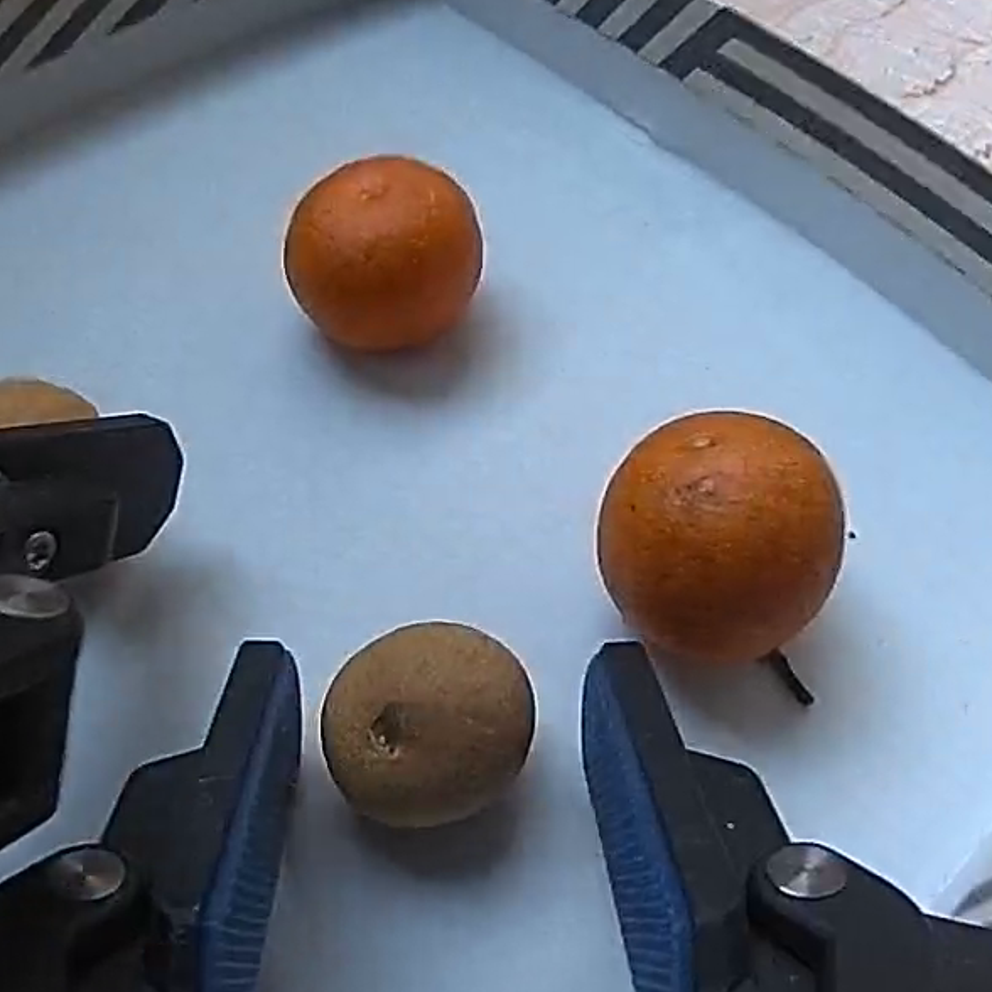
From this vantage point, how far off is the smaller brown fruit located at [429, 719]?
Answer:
Around 11.1 centimetres.
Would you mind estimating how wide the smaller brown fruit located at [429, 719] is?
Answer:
Around 2.4 centimetres.
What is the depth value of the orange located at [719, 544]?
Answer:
Around 11.8 centimetres.
